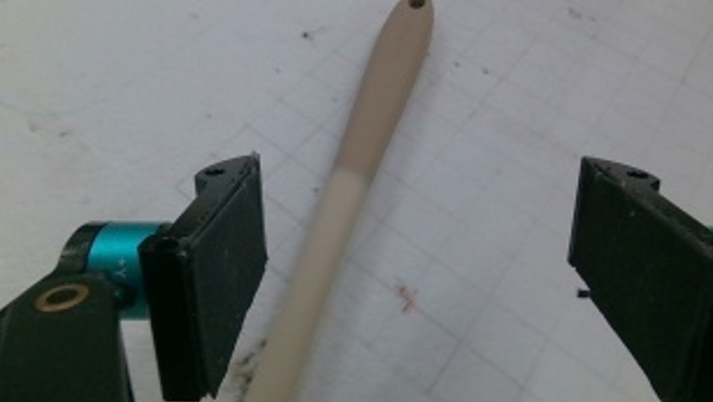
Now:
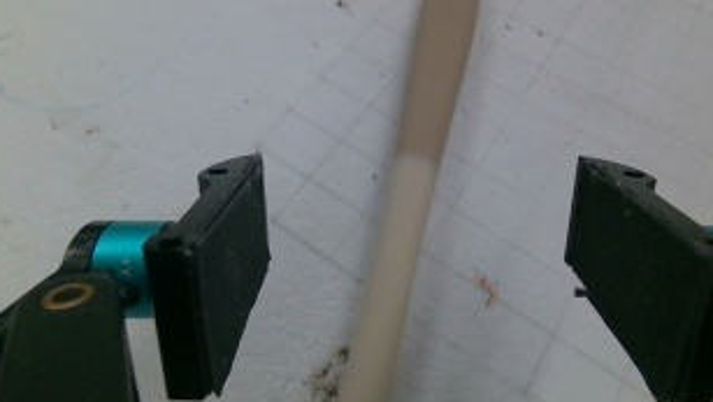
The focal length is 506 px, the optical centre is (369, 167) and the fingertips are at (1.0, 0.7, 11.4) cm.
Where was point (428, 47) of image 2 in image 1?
[376, 77]
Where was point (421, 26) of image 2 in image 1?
[374, 59]
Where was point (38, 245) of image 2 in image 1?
[2, 231]
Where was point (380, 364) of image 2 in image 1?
[297, 356]
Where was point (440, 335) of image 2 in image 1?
[356, 335]
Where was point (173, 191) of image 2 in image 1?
[131, 191]
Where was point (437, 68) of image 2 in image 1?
[382, 96]
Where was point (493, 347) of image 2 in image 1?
[405, 348]
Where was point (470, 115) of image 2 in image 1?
[411, 140]
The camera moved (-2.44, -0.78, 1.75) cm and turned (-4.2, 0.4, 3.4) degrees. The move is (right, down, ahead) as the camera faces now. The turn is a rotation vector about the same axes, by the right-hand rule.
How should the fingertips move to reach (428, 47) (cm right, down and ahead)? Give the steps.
In image 1: (376, 77)
Lens distortion: small
Without the rotation = (376, 77) rotated by (4.2, -0.4, -3.4) degrees = (366, 38)
Disparity in x = 366 - 428 = -62 px
Pixels from centre = 366 - 369 = -3 px
Depth = (focal length * move right - pixels from centre * move ahead) / disparity = (506 * (-2.44) - (-3) * 1.75) / (-62) = (-1234.64 - (-5.25)) / (-62) = -1229.39 / (-62) = 19.8 cm
Right of the camera = (x - centre x) * depth / focal length = (428 - 369) * 19.8 / 506 = 2.3 cm
Down from the camera = (y - centre y) * depth / focal length = (47 - 167) * 19.8 / 506 = -4.7 cm
From the fingertips = (right, down, depth) - fingertips = (2.3, -4.7, 19.8) - (1.0, 0.7, 11.4) = (1.3, -5.4, 8.4) cm
Between the fingers? no
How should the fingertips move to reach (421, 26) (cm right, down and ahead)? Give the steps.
In image 1: (374, 59)
Lens distortion: small
Without the rotation = (374, 59) rotated by (4.2, -0.4, -3.4) degrees = (363, 20)
Disparity in x = 363 - 421 = -58 px
Pixels from centre = 363 - 369 = -6 px
Depth = (focal length * move right - pixels from centre * move ahead) / disparity = (506 * (-2.44) - (-6) * 1.75) / (-58) = (-1234.64 - (-10.5)) / (-58) = -1224.14 / (-58) = 21.1 cm
Right of the camera = (x - centre x) * depth / focal length = (421 - 369) * 21.1 / 506 = 2.2 cm
Down from the camera = (y - centre y) * depth / focal length = (26 - 167) * 21.1 / 506 = -5.9 cm
From the fingertips = (right, down, depth) - fingertips = (2.2, -5.9, 21.1) - (1.0, 0.7, 11.4) = (1.2, -6.6, 9.7) cm
Between the fingers? no
